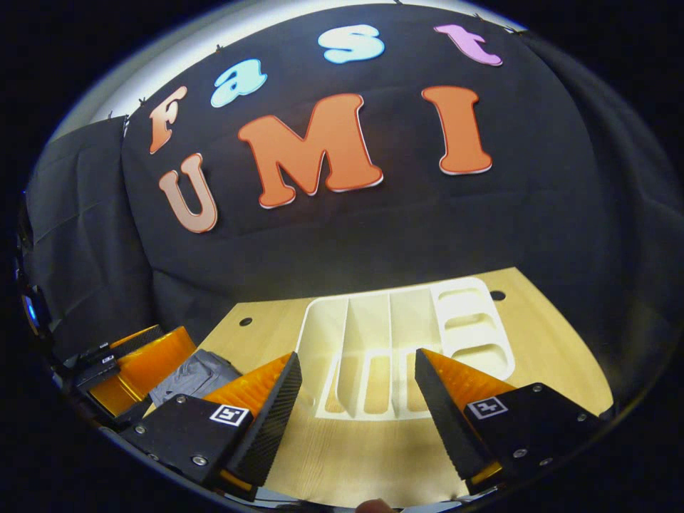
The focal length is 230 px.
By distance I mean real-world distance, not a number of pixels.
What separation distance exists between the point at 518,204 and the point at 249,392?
756 millimetres

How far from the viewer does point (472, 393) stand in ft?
0.26

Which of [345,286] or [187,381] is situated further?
[345,286]

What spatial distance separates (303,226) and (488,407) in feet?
2.13

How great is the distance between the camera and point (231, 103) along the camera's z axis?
48.6cm

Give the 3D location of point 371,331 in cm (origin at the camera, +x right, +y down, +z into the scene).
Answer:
(6.4, 18.5, 46.8)

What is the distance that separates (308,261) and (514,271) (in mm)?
690

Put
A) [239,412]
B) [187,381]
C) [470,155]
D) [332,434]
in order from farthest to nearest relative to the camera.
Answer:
[470,155] > [187,381] > [332,434] > [239,412]

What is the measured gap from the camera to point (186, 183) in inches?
25.05

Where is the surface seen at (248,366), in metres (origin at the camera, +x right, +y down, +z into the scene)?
(-0.271, 0.354, 0.544)

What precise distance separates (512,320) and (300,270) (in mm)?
651

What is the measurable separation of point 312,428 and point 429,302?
365 millimetres

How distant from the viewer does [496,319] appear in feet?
0.92

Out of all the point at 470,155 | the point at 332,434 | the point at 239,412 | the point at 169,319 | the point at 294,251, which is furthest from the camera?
the point at 169,319

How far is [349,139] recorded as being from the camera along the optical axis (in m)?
0.51

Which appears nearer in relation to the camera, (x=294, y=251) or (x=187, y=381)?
(x=187, y=381)

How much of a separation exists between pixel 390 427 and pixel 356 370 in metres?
0.18

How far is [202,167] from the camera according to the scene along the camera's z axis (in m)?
0.60

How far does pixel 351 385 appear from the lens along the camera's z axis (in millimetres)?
401

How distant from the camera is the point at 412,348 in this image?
0.46m

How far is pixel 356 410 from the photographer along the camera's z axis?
339 mm

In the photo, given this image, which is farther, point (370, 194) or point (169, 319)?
point (169, 319)

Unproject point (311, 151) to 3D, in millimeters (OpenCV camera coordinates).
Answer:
(-81, -313, 539)
